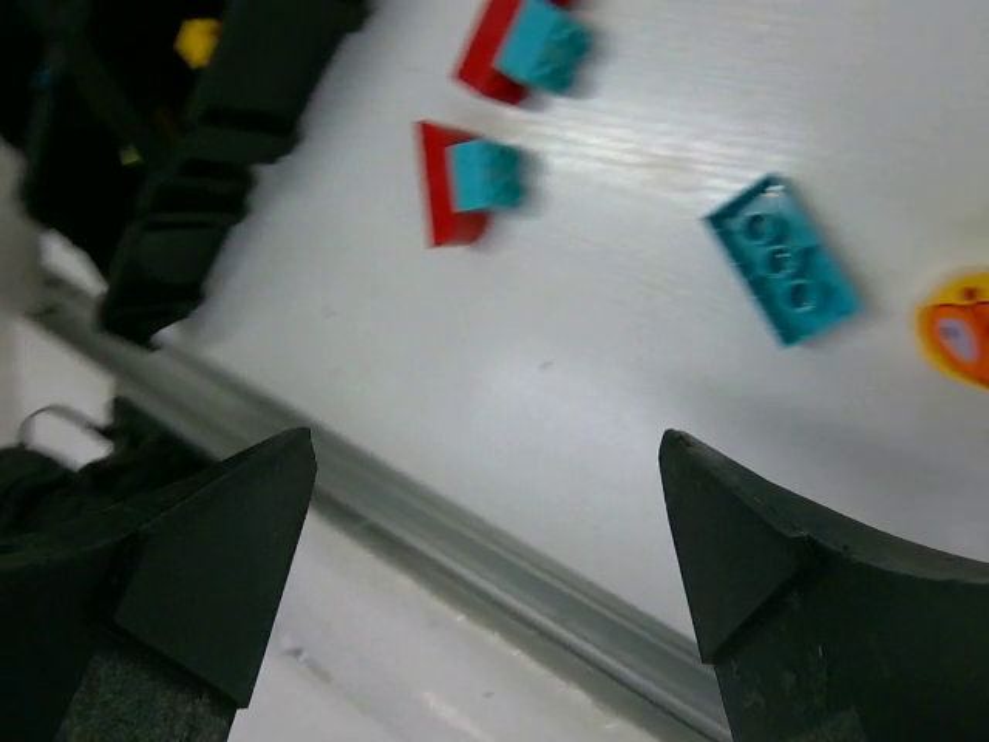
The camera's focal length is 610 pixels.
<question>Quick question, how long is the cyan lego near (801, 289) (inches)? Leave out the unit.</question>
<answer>2.5</answer>
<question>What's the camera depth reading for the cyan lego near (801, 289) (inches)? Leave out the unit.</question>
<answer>9.4</answer>
